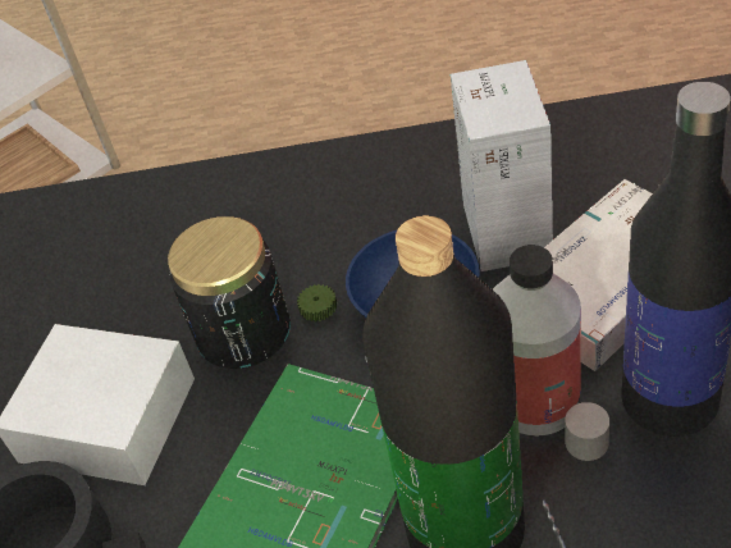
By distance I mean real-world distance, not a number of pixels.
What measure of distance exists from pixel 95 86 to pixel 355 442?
5.775ft

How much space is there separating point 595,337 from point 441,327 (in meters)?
0.303

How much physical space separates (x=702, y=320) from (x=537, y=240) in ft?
0.798

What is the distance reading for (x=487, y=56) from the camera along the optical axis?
2286 mm

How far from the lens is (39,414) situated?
2.832 feet

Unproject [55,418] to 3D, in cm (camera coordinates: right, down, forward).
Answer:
(-24.6, 11.4, 85.8)

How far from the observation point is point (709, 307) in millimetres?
718

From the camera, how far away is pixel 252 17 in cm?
251.2

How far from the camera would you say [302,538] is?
2.623 ft

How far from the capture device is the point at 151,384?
34.15 inches

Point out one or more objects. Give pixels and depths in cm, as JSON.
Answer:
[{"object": "bottle", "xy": [684, 277], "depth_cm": 69.6}, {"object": "book", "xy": [298, 502], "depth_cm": 82.0}, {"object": "box", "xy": [97, 402], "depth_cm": 86.3}]

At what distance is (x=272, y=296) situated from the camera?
0.899 m

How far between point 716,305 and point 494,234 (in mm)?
257

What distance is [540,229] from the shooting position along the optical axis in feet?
3.085

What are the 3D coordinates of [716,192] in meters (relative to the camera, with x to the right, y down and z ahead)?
(0.220, -0.051, 0.673)
